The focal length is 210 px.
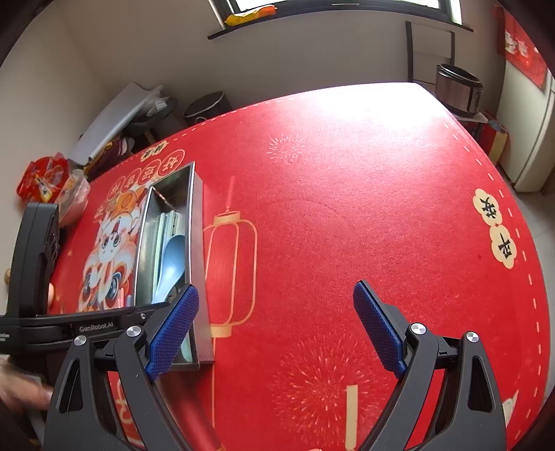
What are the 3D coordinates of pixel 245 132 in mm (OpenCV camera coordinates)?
(-54, -187, 376)

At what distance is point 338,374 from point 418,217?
18.1 centimetres

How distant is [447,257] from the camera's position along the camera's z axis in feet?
0.55

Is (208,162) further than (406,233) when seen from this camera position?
Yes

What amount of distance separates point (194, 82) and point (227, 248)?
1.14 metres

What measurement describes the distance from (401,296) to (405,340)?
0.12 metres

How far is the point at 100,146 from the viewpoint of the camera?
0.65 metres

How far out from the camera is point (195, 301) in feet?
0.36

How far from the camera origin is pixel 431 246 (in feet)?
0.58

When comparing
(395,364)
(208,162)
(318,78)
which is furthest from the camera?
(318,78)

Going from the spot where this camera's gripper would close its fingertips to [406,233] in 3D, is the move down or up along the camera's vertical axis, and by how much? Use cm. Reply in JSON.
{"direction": "up", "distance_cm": 3.3}

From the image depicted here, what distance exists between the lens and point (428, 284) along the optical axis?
6.38 inches

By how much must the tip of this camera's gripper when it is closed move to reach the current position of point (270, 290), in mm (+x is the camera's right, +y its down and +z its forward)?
(-4, 23, 81)

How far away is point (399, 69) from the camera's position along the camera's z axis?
0.79m

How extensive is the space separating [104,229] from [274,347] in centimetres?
45.1

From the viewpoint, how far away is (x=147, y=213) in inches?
11.10

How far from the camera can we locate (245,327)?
0.20 m

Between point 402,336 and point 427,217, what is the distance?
185 millimetres

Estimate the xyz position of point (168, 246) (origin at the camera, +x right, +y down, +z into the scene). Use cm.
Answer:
(-12.5, 1.8, 23.5)

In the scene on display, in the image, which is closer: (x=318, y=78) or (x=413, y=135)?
(x=413, y=135)

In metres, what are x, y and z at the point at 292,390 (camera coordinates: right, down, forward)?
(0.017, 0.143, 0.152)

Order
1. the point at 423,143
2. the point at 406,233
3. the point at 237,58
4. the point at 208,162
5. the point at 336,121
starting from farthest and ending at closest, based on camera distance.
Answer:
the point at 237,58 → the point at 208,162 → the point at 336,121 → the point at 423,143 → the point at 406,233

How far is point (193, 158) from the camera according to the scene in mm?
385

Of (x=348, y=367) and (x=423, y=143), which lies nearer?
(x=348, y=367)

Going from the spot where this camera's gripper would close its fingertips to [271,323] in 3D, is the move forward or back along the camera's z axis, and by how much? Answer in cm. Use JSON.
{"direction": "forward", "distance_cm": 6.3}

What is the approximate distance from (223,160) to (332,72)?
986mm

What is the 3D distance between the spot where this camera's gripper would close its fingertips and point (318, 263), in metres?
0.09
